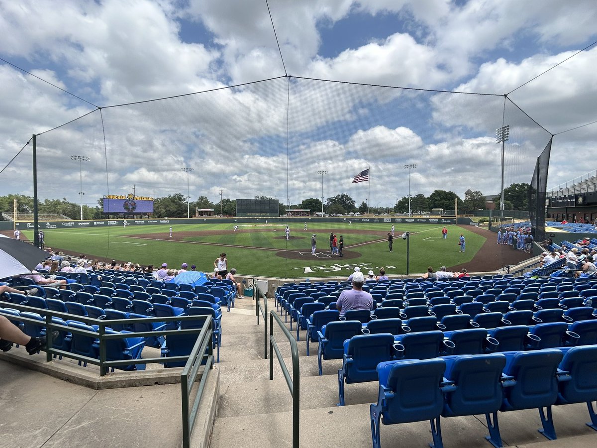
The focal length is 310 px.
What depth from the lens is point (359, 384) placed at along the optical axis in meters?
4.18

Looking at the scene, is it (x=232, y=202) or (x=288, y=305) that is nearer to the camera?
(x=288, y=305)

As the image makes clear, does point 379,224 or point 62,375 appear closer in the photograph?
point 62,375

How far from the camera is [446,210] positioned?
46125 mm

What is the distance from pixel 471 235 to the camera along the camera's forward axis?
40031 millimetres

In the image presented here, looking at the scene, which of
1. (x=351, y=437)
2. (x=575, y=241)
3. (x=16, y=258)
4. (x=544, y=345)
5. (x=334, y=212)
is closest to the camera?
(x=351, y=437)

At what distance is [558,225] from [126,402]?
46452mm

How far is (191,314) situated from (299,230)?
1516 inches

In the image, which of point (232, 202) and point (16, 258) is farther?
point (232, 202)

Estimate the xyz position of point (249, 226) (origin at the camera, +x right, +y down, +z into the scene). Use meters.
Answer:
(-8.31, 0.47, 53.56)

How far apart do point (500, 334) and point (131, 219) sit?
61.8 metres

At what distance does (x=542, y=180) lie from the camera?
18594mm

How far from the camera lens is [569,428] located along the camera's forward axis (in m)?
2.96

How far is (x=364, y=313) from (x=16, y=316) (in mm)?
4901

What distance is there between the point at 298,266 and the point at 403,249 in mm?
11922

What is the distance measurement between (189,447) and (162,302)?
17.1ft

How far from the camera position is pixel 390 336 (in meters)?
3.49

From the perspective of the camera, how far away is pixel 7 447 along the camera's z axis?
102 inches

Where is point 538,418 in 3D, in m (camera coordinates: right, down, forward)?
(2.38, 1.94, 3.11)

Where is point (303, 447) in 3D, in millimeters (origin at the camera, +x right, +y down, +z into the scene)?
(44, 1881, 2629)

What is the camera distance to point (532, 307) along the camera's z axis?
20.9 ft

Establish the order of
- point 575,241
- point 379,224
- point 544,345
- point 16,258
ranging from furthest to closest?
point 379,224 → point 575,241 → point 16,258 → point 544,345

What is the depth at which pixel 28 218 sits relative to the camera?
45.2 meters
